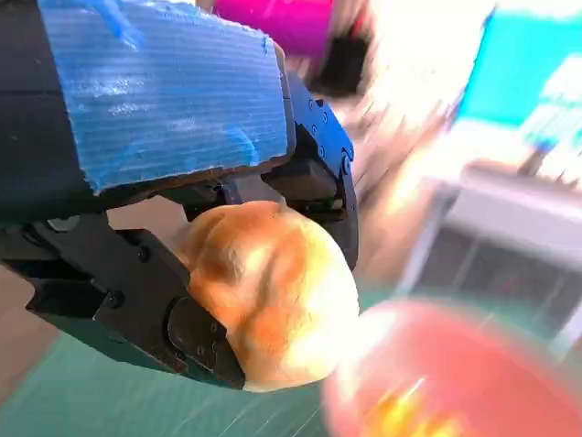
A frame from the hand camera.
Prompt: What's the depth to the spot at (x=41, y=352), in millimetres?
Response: About 314 millimetres

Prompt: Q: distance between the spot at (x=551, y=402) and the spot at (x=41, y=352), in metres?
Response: About 0.423 metres

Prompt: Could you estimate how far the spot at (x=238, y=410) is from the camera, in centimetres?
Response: About 30.4 centimetres

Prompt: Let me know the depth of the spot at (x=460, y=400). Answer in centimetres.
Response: About 30.1 centimetres

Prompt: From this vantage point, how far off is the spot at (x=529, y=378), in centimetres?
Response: About 28.7 centimetres

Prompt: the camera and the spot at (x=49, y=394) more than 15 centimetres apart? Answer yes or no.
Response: Yes

